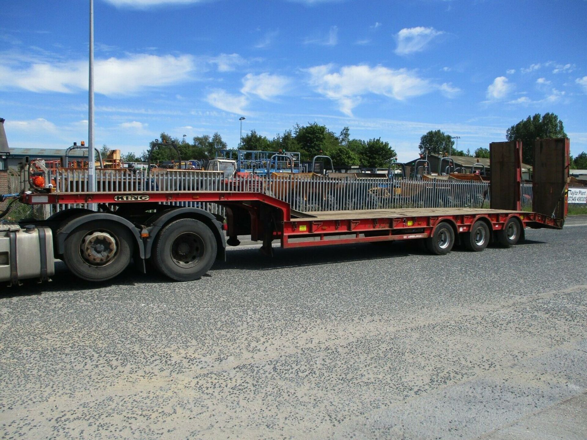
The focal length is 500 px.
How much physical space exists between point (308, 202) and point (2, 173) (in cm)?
1085

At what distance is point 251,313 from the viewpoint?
660 centimetres

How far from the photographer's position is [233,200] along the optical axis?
9117 mm

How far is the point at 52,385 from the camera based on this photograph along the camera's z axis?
4.36 metres

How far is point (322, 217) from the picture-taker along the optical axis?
1035cm

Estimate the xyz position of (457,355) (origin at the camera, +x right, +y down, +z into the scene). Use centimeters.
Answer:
(172, 142, 529)

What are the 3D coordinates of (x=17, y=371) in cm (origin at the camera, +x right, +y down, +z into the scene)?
(-254, 139, 463)

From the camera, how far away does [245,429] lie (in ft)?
12.2

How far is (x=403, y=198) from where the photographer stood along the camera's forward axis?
22844 millimetres

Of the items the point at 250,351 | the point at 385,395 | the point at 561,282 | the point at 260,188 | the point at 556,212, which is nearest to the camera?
the point at 385,395

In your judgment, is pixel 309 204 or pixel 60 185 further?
pixel 309 204

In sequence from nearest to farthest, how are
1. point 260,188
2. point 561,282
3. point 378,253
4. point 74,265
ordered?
point 74,265 < point 561,282 < point 378,253 < point 260,188

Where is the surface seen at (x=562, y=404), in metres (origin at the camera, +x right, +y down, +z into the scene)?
(2.30, 1.58, 4.31)

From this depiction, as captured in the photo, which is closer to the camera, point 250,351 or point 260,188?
point 250,351

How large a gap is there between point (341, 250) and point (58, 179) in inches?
338

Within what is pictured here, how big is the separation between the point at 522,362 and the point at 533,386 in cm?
53

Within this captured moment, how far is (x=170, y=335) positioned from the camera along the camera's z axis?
5.66m

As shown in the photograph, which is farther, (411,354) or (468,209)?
(468,209)

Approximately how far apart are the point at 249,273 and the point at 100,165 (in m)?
11.9

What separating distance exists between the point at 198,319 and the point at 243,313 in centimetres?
61

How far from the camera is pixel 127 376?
15.0ft

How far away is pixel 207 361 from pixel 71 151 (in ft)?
105

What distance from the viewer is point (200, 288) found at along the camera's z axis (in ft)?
26.1
